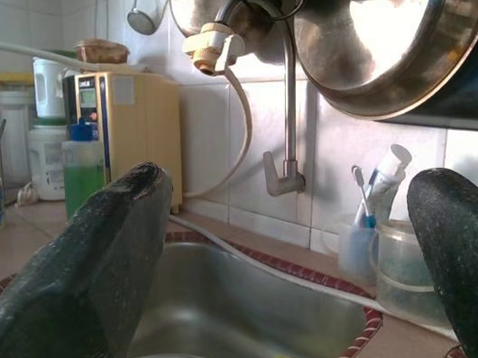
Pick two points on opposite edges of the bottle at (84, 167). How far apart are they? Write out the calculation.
Actual span ≈ 5.9 cm
Opposite edges: (63, 169), (102, 167)
Span in the image = √((102 − 63)² + (169 − 167)²) = 39 px
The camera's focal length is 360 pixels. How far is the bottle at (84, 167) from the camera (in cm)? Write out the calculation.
Depth = focal length × actual span / span in the image = 360 × 5.9 / 39 = 54.5 cm
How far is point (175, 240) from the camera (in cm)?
65.2
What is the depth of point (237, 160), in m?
0.648
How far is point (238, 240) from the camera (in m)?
0.633
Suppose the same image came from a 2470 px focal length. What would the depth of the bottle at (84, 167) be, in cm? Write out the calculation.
Depth = focal length × actual span / span in the image = 2470 × 5.9 / 39 = 373.7 cm
